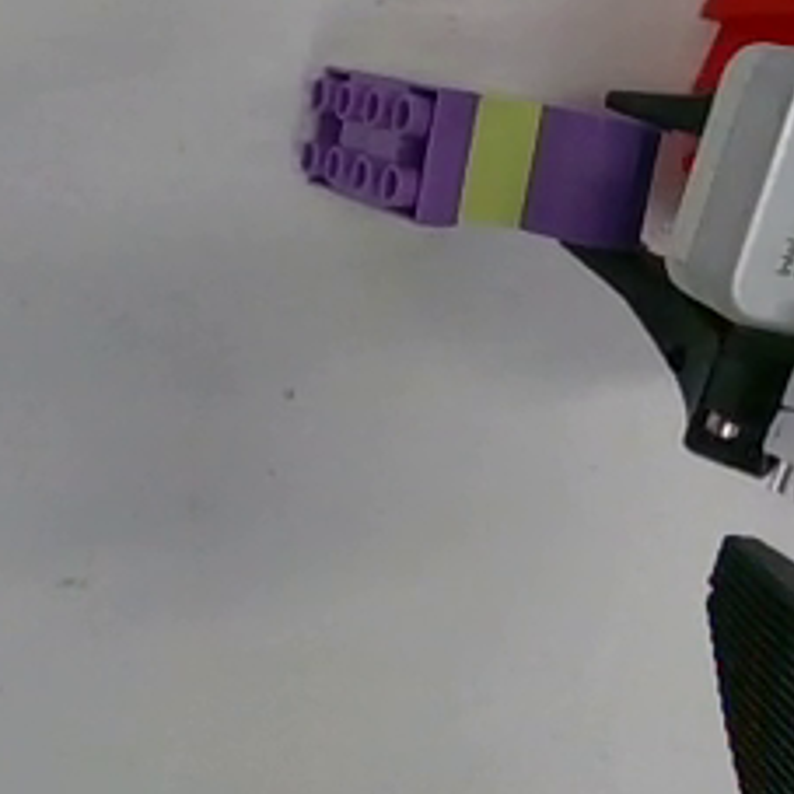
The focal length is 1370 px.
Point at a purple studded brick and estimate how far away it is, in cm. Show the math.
Pixel: (585, 187)
Edges: (578, 241), (603, 114)
Size in pixels = √((603 - 578)² + (241 - 114)²) = 129 px
Actual size ≈ 2.9 cm
Depth = focal length · actual size / size in pixels = 1370 · 2.9 / 129 = 30.8 cm
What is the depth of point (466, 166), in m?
0.314
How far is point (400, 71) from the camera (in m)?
0.377
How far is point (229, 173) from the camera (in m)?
0.361
